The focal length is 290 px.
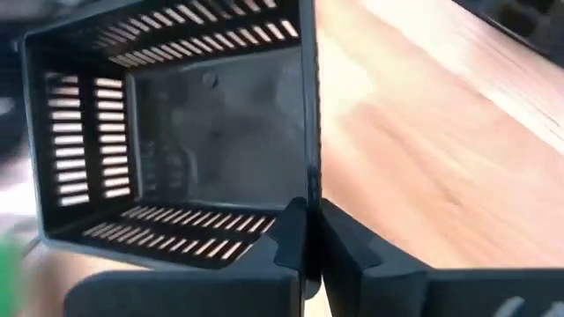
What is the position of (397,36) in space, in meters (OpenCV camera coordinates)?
(0.092, -0.102, 0.232)

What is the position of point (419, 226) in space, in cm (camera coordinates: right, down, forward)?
(9.5, 4.6, 19.9)

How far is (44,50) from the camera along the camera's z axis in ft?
0.542

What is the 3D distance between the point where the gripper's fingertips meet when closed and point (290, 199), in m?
0.054

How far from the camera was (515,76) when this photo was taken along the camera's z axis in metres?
0.194

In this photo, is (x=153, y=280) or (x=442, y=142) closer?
(x=153, y=280)

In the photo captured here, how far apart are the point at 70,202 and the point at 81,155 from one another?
0.030 meters

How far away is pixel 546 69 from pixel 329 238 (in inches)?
8.29

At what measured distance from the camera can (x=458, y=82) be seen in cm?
20.7

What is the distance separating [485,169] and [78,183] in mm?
262

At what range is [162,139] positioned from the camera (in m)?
0.193

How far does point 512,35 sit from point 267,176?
19.4 cm

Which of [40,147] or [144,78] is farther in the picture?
[144,78]

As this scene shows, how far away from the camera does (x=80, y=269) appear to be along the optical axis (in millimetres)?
335

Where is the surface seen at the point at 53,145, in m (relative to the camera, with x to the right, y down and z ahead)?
(-0.135, -0.009, 0.164)

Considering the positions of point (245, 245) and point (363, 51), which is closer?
point (245, 245)

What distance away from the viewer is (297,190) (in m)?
0.161

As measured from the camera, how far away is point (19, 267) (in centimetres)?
36.1

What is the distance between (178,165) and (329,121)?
0.412 ft

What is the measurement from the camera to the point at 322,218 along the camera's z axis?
0.287 ft

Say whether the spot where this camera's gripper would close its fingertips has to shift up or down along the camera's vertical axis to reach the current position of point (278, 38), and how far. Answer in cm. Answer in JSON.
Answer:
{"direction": "up", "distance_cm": 8.6}

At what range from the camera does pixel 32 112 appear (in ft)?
0.515

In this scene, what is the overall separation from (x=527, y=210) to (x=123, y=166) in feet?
0.872

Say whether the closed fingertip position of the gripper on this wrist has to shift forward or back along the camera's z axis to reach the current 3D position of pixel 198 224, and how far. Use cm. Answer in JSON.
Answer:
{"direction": "forward", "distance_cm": 5.7}

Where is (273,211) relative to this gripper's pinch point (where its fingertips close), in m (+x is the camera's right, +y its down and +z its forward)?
(-0.016, 0.010, 0.056)

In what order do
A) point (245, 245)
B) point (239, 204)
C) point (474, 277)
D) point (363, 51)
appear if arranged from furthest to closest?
point (363, 51), point (239, 204), point (245, 245), point (474, 277)

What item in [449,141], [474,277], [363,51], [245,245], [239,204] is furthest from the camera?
[363,51]
